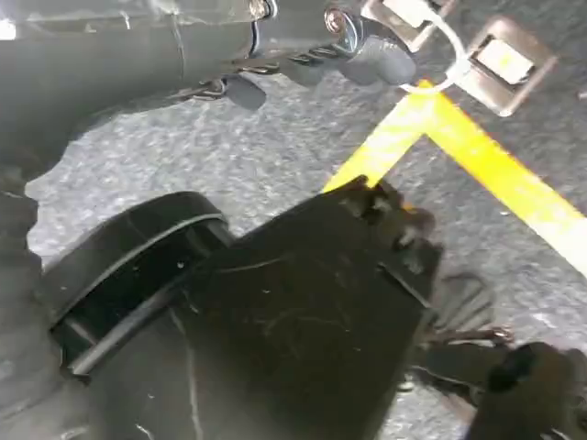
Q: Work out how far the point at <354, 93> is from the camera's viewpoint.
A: Approx. 724 millimeters.
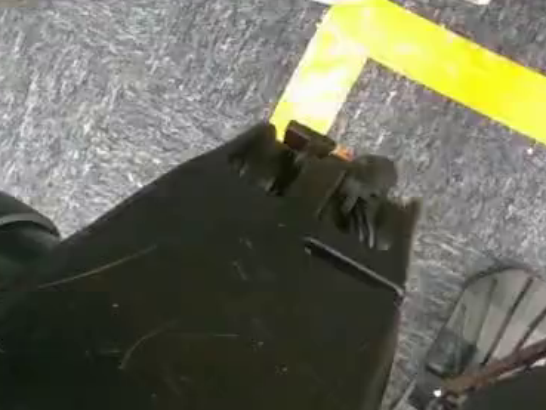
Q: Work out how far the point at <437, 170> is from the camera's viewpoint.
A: Approx. 716 millimeters.
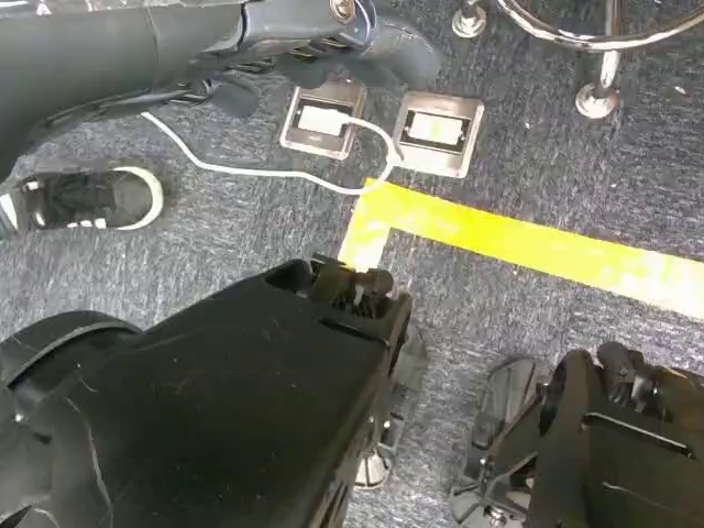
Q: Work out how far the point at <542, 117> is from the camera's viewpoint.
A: Approx. 720 millimeters.
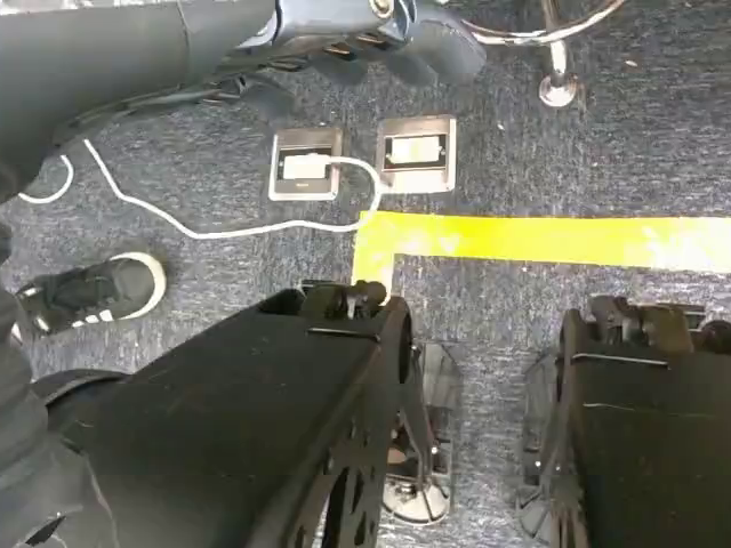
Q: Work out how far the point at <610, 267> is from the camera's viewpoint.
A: Approx. 691 millimeters.
